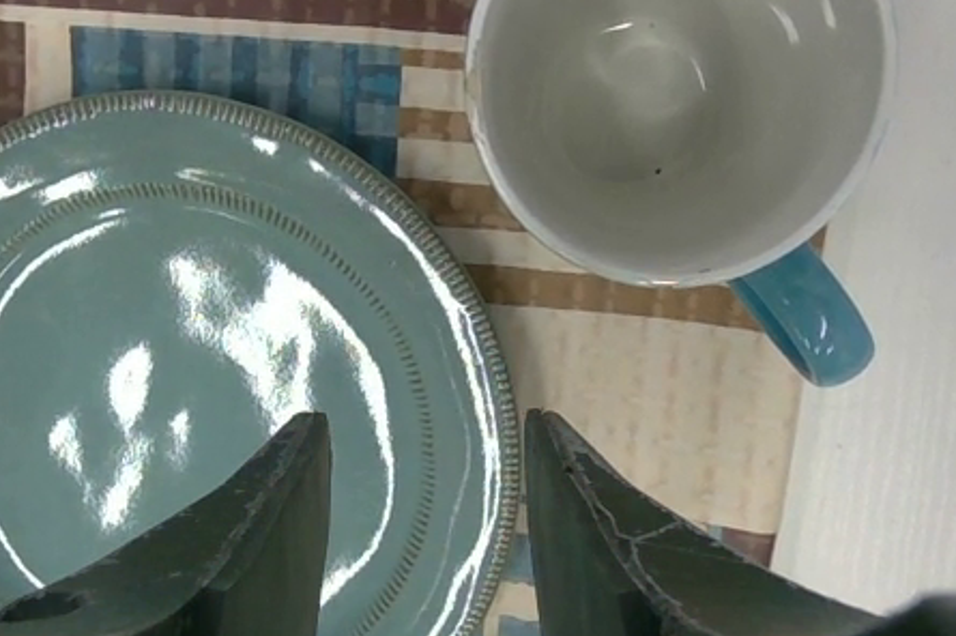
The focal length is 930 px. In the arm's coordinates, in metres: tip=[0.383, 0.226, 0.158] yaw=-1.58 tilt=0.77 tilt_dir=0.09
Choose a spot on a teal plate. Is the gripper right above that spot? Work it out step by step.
Teal plate: pixel (155, 278)
Where the gripper would land: (470, 329)
Gap right in the image ≈ -0.100 m
Gap up in the image ≈ 0.013 m
Image right, in the arm's axes = (cos(yaw), sin(yaw)) = (cos(-1.58), sin(-1.58)) = (-0.009, -1.000)
Image up, in the arm's axes = (-sin(yaw), cos(yaw)) = (1.000, -0.009)
Move = gap right × image right + gap up × image up = -0.100 × (-0.009, -1.000) + 0.013 × (1.000, -0.009) = (0.014, 0.100) m
Target = tip + move = (0.383, 0.226) + (0.014, 0.100) = (0.397, 0.326) m
Length of the move = √(0.014² + 0.100²) = 0.101 m
Lined up (within 0.02 m)? 0.101 ≥ 0.02, so no
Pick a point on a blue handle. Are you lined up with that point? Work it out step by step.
Blue handle: pixel (795, 297)
Where the gripper would land: (470, 329)
Gap right in the image ≈ 0.073 m
Gap up in the image ≈ 0.016 m
Image right, in the arm's axes = (cos(yaw), sin(yaw)) = (cos(-1.58), sin(-1.58)) = (-0.009, -1.000)
Image up, in the arm's axes = (-sin(yaw), cos(yaw)) = (1.000, -0.009)
Move = gap right × image right + gap up × image up = 0.073 × (-0.009, -1.000) + 0.016 × (1.000, -0.009) = (0.015, -0.073) m
Target = tip + move = (0.383, 0.226) + (0.015, -0.073) = (0.398, 0.153) m
Length of the move = √(0.015² + (-0.073)²) = 0.075 m
Lined up (within 0.02 m)? 0.075 ≥ 0.02, so no
